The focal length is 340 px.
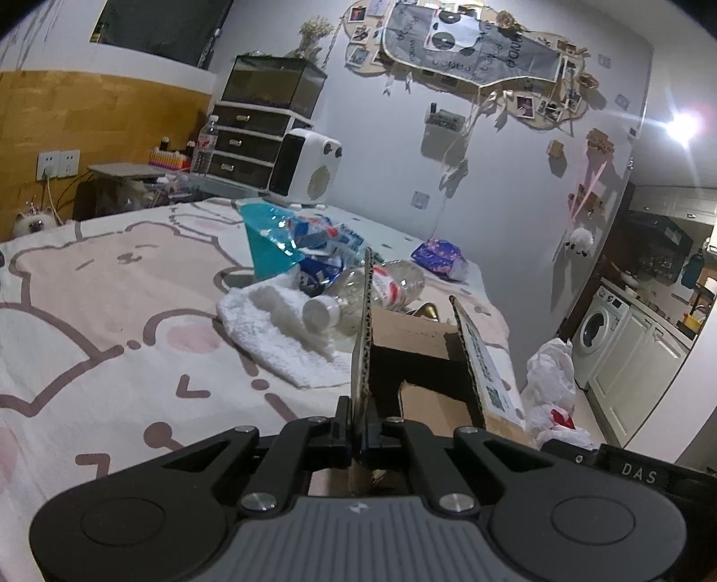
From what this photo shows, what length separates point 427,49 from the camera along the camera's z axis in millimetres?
852

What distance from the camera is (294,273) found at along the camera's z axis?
0.36 m

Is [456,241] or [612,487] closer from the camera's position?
[612,487]

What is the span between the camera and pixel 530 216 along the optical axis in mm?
1000

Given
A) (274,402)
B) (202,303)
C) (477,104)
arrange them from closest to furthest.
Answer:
(274,402)
(202,303)
(477,104)

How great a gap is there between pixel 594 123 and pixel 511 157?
0.38 metres

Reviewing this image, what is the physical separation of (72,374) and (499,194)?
1.19 m

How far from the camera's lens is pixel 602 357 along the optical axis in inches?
85.19

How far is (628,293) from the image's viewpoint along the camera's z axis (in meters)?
2.13

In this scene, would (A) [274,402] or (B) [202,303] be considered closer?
(A) [274,402]

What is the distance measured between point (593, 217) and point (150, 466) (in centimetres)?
128.7

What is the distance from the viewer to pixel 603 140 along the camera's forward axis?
0.79 meters

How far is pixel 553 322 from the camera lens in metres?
1.10

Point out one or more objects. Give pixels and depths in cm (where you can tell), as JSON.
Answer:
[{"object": "table", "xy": [112, 313], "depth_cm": 24.6}, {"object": "bottle", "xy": [359, 295]}, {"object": "cardboard box", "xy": [430, 358]}, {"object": "towel", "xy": [274, 331], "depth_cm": 29.6}]

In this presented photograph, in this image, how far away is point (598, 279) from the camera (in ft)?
8.70

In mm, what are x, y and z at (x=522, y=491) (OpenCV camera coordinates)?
(35, 35, 59)

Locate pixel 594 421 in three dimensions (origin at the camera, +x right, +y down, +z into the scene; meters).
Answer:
(1.761, 0.702, 1.952)

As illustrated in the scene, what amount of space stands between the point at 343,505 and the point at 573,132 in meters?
1.29
